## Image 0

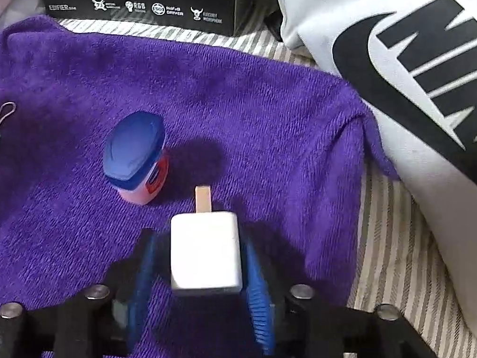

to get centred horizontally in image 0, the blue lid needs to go right.
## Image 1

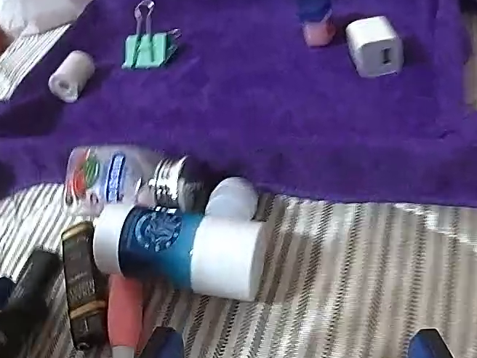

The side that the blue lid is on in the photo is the right.
